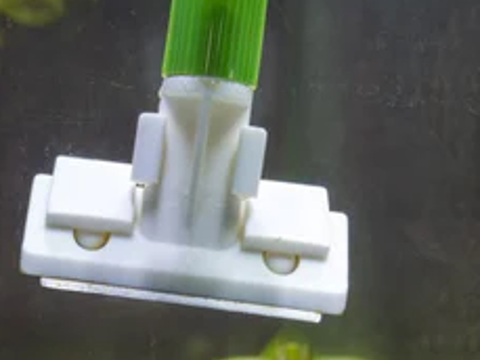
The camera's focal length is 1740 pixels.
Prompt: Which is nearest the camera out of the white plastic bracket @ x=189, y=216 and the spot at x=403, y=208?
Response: the white plastic bracket @ x=189, y=216

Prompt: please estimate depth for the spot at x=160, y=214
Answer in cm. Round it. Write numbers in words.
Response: thirty-three centimetres

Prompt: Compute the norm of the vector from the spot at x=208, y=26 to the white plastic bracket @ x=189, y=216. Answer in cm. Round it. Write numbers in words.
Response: four centimetres

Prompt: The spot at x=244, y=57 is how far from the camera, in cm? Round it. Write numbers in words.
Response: thirty-two centimetres

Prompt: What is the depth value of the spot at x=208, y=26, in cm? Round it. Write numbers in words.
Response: thirty-two centimetres

